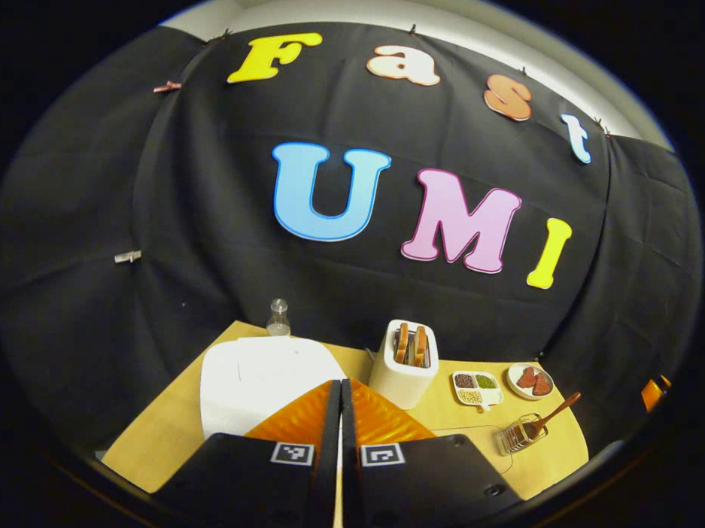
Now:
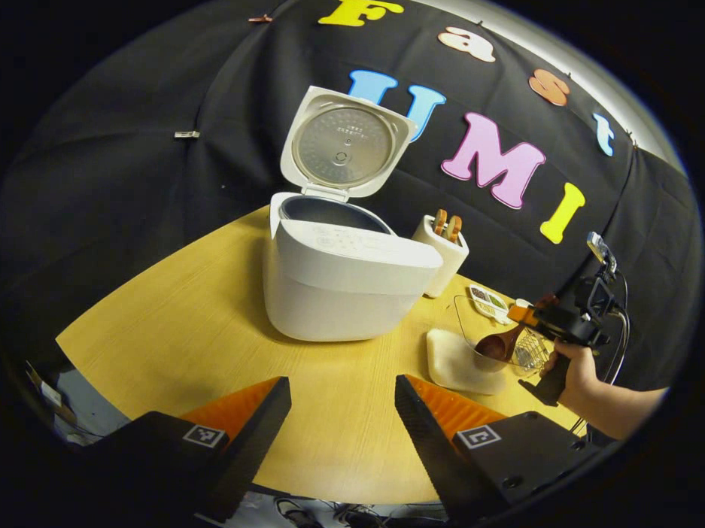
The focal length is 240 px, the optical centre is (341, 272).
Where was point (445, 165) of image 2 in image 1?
[406, 248]
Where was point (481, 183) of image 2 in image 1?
[451, 257]
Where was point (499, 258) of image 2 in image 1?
[486, 327]
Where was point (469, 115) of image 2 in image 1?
[423, 174]
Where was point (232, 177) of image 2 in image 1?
[186, 295]
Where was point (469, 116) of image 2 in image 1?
[423, 176]
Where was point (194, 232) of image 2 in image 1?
[169, 349]
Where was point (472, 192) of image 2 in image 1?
[442, 271]
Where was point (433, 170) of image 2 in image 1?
[393, 258]
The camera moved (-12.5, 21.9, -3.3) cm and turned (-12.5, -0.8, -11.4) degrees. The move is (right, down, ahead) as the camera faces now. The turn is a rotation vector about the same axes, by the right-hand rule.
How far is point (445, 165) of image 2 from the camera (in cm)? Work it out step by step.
In image 1: (406, 248)
Lens distortion: too large to triangulate
Depth ≈ 66.7 cm
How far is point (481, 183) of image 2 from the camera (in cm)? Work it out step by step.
In image 1: (451, 257)
Lens distortion: too large to triangulate
Depth ≈ 66.9 cm
